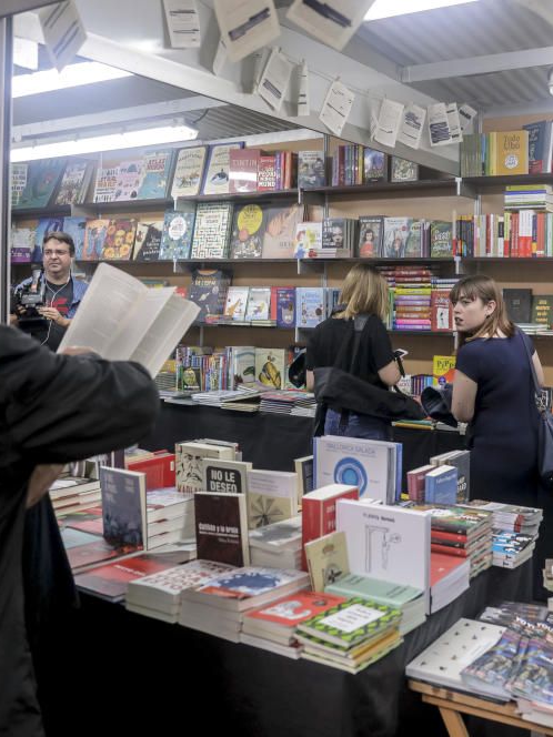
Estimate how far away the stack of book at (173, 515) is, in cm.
258.4
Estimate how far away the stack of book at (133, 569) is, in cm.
230.9
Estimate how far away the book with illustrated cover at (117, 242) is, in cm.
707.0
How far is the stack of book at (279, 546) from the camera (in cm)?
224.0
